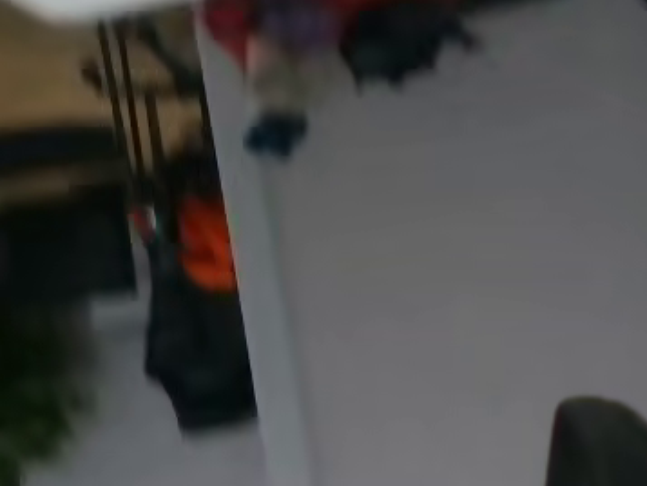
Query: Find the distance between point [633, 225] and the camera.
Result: ~1.40 metres
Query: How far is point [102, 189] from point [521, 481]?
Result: ~1.69 metres
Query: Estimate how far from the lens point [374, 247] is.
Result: ~1.50 metres
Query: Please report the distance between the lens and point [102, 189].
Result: ~2.86 metres
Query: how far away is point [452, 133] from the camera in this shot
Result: ~1.46 metres
